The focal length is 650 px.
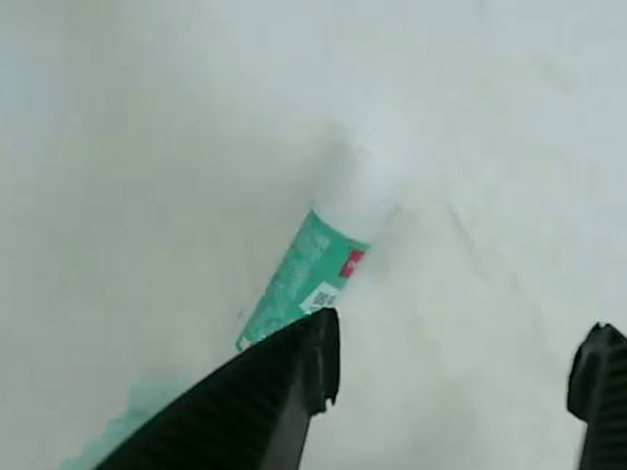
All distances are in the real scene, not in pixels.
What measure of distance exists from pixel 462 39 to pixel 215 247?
96 millimetres

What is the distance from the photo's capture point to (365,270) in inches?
7.61

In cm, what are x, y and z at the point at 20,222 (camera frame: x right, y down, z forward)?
(-9.4, -0.4, 21.9)

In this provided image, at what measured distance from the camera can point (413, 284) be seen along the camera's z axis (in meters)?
0.190

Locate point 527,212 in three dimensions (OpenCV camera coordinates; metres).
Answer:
(0.060, -0.006, 0.178)

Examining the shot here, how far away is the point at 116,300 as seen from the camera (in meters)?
0.216

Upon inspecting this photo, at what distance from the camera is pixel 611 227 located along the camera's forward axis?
0.565 ft

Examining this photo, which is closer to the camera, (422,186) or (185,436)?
(185,436)

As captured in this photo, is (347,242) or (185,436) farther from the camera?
(347,242)

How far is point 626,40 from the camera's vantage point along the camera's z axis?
16.4 cm

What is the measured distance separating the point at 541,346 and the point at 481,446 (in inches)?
1.44

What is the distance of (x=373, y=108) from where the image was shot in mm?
184

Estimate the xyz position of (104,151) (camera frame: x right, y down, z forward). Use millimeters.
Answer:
(-65, -26, 208)

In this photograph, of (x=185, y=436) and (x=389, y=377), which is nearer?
(x=185, y=436)

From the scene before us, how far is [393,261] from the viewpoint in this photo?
7.50 inches

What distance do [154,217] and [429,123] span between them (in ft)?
0.296

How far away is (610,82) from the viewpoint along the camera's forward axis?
166mm

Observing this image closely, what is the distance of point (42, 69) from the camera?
0.208m

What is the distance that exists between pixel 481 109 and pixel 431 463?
10.8 centimetres

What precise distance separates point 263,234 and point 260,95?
4.2 cm
